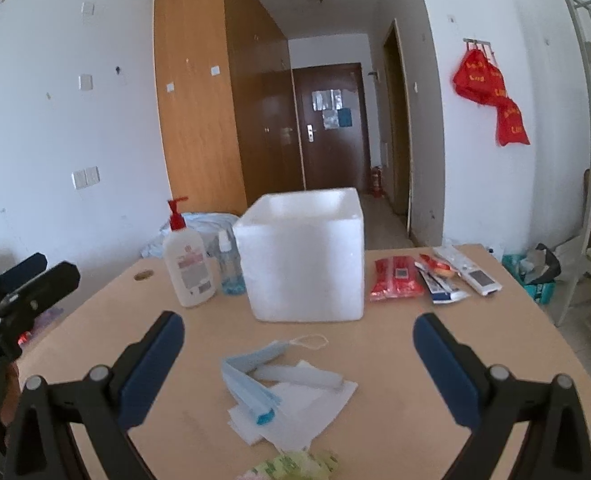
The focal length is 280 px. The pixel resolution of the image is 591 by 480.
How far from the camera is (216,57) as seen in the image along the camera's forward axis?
1.44 meters

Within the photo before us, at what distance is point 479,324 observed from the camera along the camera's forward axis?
0.33 meters

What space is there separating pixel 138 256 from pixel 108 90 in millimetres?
1027

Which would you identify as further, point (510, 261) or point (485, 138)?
point (510, 261)

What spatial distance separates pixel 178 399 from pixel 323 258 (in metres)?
0.26

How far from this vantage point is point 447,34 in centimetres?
107.4

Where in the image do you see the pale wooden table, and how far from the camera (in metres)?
(394,385), 0.270 metres

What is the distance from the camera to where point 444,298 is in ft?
1.25

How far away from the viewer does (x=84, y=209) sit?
1086 mm

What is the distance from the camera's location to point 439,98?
128.8 centimetres

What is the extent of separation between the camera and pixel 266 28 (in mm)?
2229

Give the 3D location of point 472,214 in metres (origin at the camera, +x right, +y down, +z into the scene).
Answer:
(1.103, -0.152, 1.464)

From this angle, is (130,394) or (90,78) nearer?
(130,394)

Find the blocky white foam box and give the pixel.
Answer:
(306,257)

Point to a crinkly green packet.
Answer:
(288, 477)

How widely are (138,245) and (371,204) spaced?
9.480ft

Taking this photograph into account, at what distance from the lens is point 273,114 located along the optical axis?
8.267 feet

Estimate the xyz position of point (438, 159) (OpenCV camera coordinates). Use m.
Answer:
(0.893, -0.501, 1.512)

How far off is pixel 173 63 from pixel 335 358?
78.83 inches

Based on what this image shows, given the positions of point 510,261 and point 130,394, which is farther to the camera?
point 510,261
